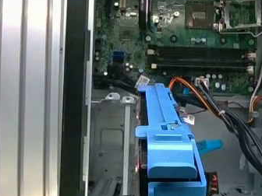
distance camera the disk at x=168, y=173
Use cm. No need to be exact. The camera is 10cm from the disk at x=168, y=173.
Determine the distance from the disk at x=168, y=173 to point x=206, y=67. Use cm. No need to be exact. Approximately 36cm.
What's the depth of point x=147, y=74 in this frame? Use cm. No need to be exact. Close to 46cm.
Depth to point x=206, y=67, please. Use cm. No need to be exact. About 45cm from the camera.
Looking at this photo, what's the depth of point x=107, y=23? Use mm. Maybe 467mm.
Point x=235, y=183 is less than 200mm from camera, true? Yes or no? No.
